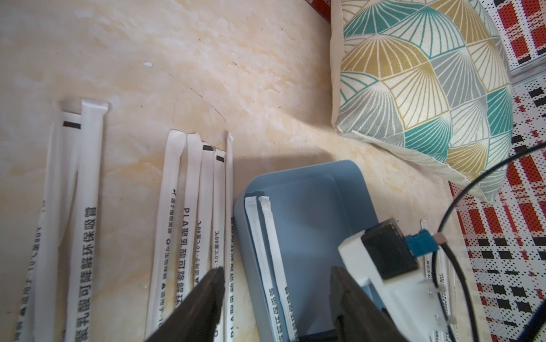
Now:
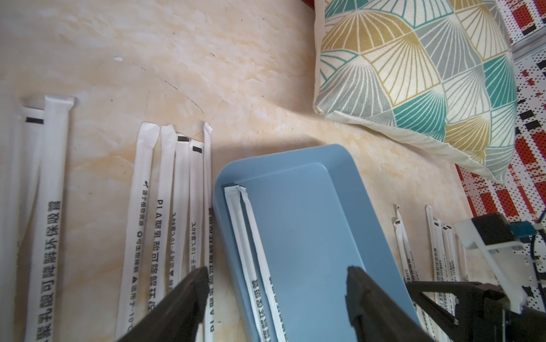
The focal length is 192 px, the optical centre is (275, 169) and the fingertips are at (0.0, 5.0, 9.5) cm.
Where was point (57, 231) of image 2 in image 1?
[93, 237]
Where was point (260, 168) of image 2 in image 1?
[280, 180]
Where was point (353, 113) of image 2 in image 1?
[368, 133]
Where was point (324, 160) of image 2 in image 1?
[335, 174]
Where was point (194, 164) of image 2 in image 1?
[218, 173]
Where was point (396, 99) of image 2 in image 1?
[409, 123]
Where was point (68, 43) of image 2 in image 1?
[102, 46]
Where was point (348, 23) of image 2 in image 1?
[369, 47]
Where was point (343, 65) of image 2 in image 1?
[364, 89]
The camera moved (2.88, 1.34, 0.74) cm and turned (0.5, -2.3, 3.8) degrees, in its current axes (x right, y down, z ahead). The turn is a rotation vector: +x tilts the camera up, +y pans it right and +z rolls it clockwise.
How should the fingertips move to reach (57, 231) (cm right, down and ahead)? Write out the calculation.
In image 1: (93, 237)
Lens distortion: small
Without the rotation = (93, 237) rotated by (-0.5, 2.3, -3.8) degrees = (111, 248)
Disparity in x = 111 - 57 = 54 px
Pixels from centre = 111 - 275 = -164 px
Depth = (focal length · move right - pixels from centre · move ahead) / disparity = (192 · 2.88 - (-164) · 0.74) / 54 = (552.96 - (-121.36)) / 54 = 674.32 / 54 = 12.5 cm
Right of the camera ≈ -14.3 cm
Down from the camera ≈ 3.8 cm
Offset = (right, down, depth) - fingertips = (-14.3, 3.8, 12.5) - (0.0, 5.0, 9.5) = (-14.3, -1.2, 3.0) cm
Between the fingers? no
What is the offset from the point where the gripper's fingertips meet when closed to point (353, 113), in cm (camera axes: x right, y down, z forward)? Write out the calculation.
In image 1: (368, 133)
Lens distortion: small
Without the rotation = (368, 133) rotated by (-0.5, 2.3, -3.8) degrees = (375, 128)
Disparity in x = 375 - 353 = 22 px
Pixels from centre = 375 - 275 = 100 px
Depth = (focal length · move right - pixels from centre · move ahead) / disparity = (192 · 2.88 - 100 · 0.74) / 22 = (552.96 - 74) / 22 = 478.96 / 22 = 21.8 cm
Right of the camera ≈ 8.8 cm
Down from the camera ≈ -6.0 cm
Offset = (right, down, depth) - fingertips = (8.8, -6.0, 21.8) - (0.0, 5.0, 9.5) = (8.8, -11.0, 12.3) cm
Between the fingers? no
